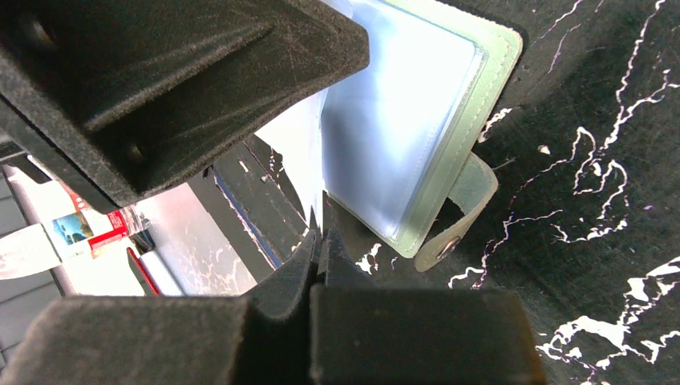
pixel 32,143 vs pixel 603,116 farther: pixel 603,116
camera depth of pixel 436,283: 16.6 centimeters
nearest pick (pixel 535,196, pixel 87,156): pixel 87,156
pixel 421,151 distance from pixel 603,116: 5.8 centimeters
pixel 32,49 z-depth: 6.6 centimeters
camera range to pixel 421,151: 13.7 centimeters
